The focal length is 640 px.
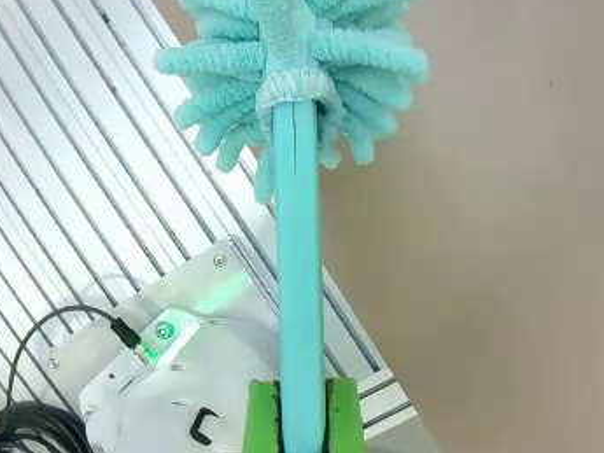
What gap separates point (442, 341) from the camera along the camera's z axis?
40.9 cm

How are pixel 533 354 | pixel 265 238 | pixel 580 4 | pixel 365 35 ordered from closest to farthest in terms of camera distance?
pixel 365 35
pixel 580 4
pixel 533 354
pixel 265 238

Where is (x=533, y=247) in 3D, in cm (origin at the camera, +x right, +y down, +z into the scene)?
(14.4, 1.3, 38.2)

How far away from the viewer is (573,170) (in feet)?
1.20

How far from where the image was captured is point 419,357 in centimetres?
41.4

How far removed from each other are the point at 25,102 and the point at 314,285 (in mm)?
485

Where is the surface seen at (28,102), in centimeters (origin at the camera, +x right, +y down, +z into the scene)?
(-24.3, -11.3, 52.9)

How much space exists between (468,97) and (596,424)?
243 mm

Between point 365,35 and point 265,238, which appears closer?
point 365,35

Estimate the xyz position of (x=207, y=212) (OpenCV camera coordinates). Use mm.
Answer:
(-81, -12, 547)

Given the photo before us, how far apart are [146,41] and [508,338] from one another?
35.5cm

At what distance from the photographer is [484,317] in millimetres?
400

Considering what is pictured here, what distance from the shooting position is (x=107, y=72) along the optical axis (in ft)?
1.69

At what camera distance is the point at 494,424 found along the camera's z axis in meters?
0.42

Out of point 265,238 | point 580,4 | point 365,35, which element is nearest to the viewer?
point 365,35

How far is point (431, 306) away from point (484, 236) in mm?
57

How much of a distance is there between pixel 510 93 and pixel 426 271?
122mm

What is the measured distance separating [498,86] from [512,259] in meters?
0.11

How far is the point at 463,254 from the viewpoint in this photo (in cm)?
39.1

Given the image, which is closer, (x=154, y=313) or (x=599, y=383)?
(x=599, y=383)

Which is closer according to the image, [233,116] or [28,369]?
[233,116]

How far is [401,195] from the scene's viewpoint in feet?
1.28

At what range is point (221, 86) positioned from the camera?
0.15 meters
